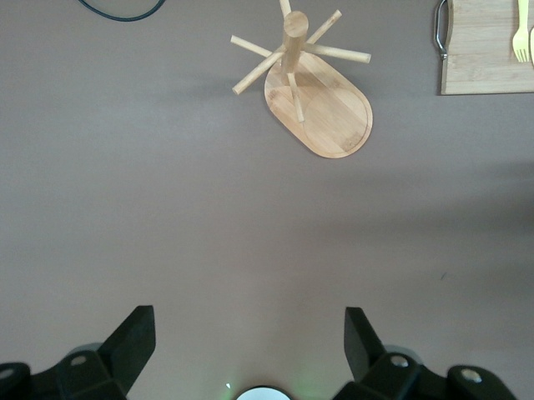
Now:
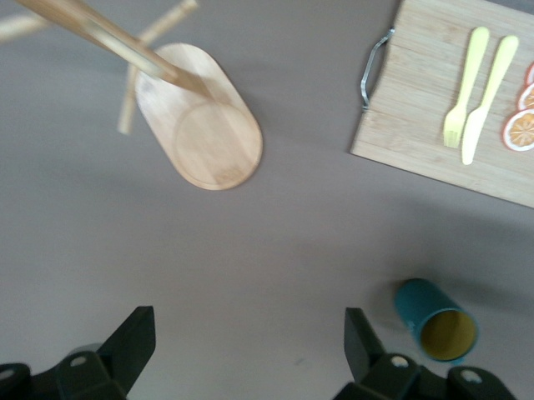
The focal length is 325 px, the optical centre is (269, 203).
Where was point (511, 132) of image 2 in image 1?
out of view
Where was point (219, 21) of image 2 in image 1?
[313, 27]
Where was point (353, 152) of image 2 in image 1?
[443, 92]
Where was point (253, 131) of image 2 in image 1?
[362, 101]
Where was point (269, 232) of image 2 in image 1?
[393, 177]
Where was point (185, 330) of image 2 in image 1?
[346, 278]
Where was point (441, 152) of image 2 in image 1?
[516, 68]
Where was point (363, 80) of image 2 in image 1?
[437, 35]
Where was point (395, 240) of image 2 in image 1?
[495, 152]
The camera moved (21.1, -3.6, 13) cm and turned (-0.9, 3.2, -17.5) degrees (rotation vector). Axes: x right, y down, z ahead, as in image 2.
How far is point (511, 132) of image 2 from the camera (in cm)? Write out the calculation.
In image 1: out of view, so can't triangulate
Depth by eye: about 44.8 cm
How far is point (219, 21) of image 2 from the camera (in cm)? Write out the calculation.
In image 1: (313, 27)
Lens distortion: small
Corrected for the turn = (313, 27) rotated by (0.9, -3.2, 17.5) degrees = (347, 41)
Parallax in x = 347 - 219 = 128 px
Pixels from centre = 347 - 269 = 78 px
Depth = (focal length * move right - pixels from centre * move ahead) / parallax = (325 * 21.1 - 78 * 13) / 128 = (6857.5 - 1014) / 128 = 5843.5 / 128 = 45.7 cm
